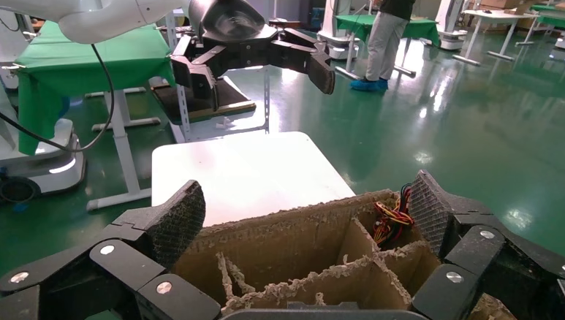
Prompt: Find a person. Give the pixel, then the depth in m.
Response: [387, 31], 3.33 meters

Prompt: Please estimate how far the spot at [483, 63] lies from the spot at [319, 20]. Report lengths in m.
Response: 2.95 meters

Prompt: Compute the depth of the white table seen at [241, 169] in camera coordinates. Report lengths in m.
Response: 1.06 meters

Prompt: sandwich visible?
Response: No

